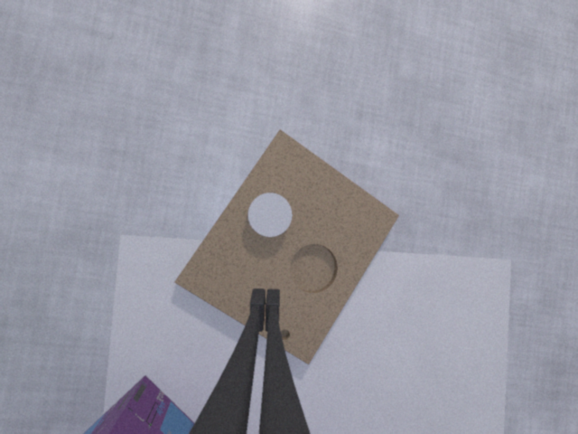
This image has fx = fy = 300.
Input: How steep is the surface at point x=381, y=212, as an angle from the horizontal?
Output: 0°
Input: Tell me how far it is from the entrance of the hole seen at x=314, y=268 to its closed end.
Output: 0.3 inches
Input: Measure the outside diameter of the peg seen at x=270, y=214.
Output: 1.1 inches
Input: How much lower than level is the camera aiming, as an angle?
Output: 80°
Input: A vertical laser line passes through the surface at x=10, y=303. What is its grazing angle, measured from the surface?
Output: 90°
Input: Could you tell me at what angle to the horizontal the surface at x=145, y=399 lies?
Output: 90°
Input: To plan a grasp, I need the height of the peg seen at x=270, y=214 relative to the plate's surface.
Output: 0.4 inches
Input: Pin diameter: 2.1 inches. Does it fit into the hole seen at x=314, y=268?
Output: no
